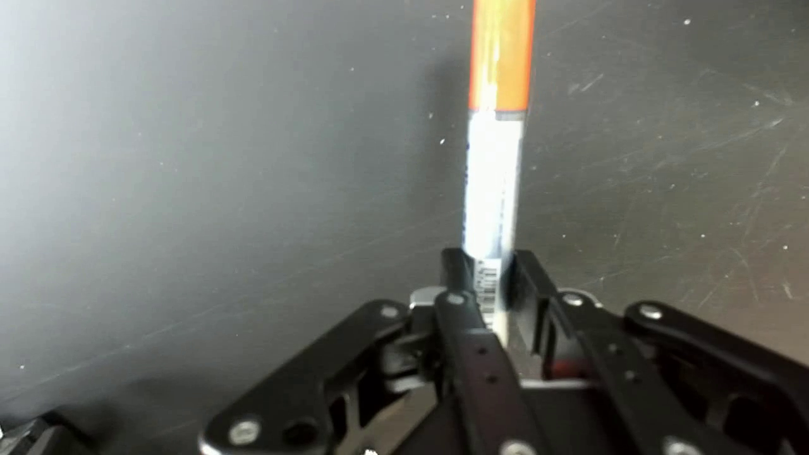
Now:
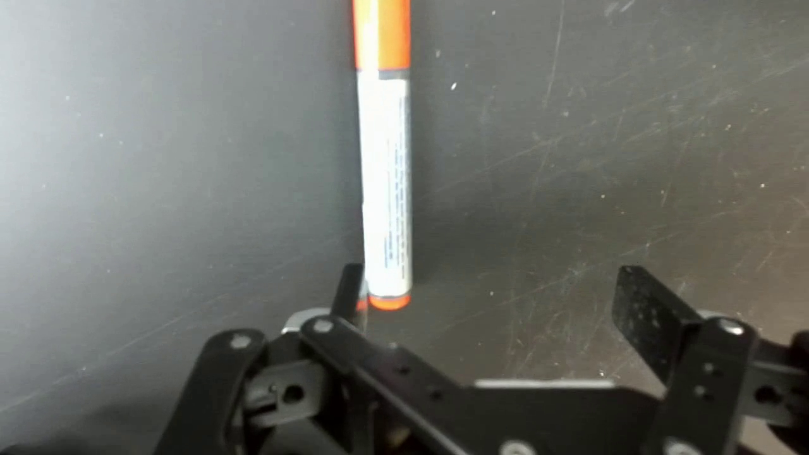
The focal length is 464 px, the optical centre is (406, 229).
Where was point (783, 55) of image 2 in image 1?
[719, 131]
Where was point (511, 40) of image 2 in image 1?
hidden
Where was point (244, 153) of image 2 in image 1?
[270, 184]
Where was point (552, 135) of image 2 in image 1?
[521, 184]
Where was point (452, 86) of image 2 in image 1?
[441, 141]
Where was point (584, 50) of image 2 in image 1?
[551, 119]
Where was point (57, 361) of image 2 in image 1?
[106, 338]
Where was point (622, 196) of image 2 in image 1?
[580, 237]
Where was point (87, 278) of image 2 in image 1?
[137, 273]
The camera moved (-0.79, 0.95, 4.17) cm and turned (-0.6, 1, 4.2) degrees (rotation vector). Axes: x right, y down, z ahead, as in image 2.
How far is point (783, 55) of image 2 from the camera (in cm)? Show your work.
Same point in image 1: (719, 131)
Lens distortion: small
Corrected for the turn = (719, 131) rotated by (0.6, -1, -4.2) degrees = (700, 105)
Disparity in x = 700 - 783 = -83 px
Pixels from centre = 700 - 406 = 294 px
Depth = (focal length × move right - pixels from centre × move ahead) / disparity = (464 × (-0.79) - 294 × 4.17) / (-83) = (-366.56 - 1225.98) / (-83) = -1592.54 / (-83) = 19.2 cm
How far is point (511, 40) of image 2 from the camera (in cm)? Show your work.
Same point in image 1: hidden, so can't triangulate
Depth ≈ 17.1 cm
